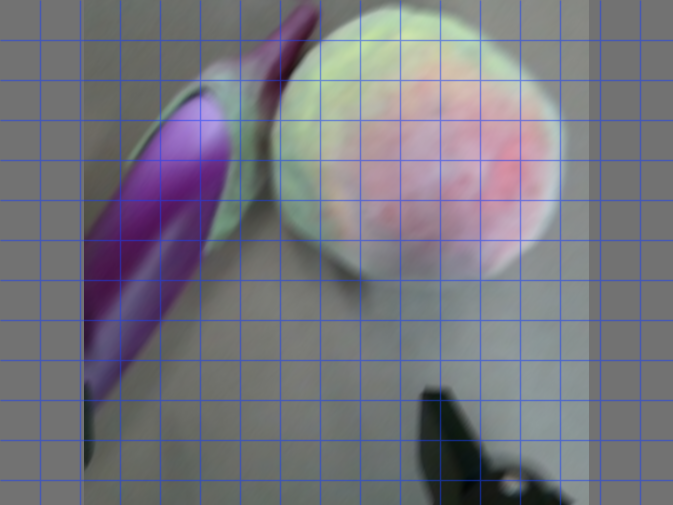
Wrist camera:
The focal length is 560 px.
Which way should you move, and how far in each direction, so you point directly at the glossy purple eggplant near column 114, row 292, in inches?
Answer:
left: 1.7 inches; up: 1.5 inches
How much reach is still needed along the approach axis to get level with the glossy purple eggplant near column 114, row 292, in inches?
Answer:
about 0.2 inches
